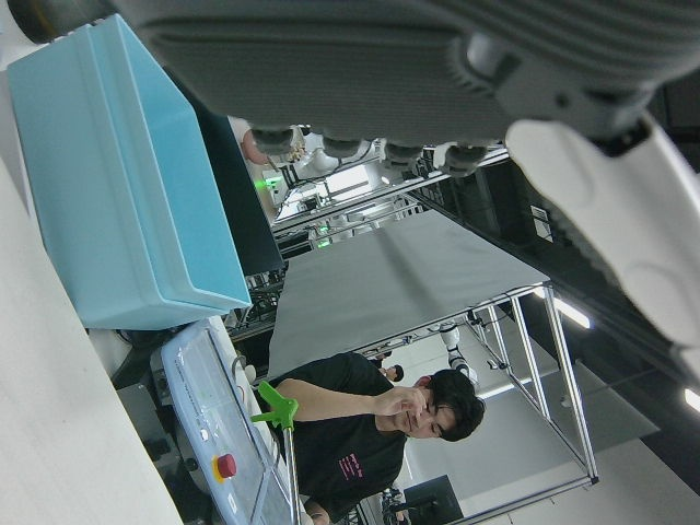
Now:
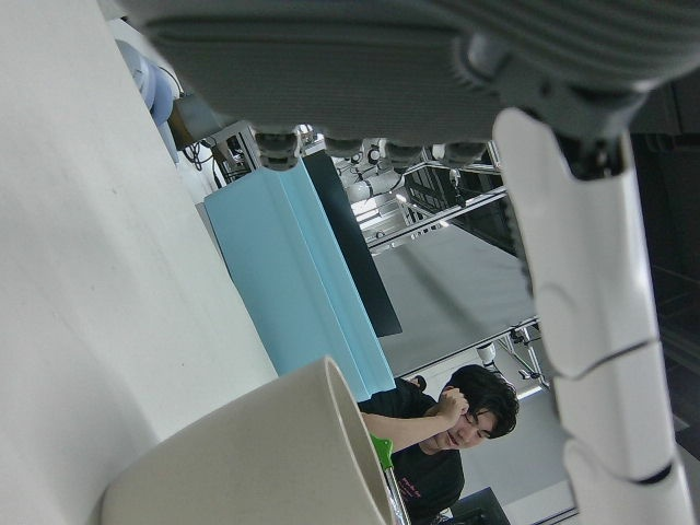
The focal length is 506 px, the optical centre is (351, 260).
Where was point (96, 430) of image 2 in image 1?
out of view
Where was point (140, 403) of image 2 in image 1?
out of view
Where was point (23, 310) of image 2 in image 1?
out of view
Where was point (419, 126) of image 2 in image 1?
on the gripper
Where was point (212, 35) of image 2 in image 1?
on the gripper
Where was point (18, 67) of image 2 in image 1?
out of view
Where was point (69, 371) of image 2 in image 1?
out of view
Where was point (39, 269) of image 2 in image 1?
out of view
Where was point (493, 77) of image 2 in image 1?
on the gripper
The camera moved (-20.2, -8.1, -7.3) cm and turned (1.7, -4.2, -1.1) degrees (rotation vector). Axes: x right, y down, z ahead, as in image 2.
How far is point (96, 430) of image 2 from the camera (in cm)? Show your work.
In image 1: out of view, so can't triangulate
Depth: about 20.5 cm
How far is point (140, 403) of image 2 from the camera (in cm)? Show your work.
In image 1: out of view, so can't triangulate
Depth: about 24.7 cm
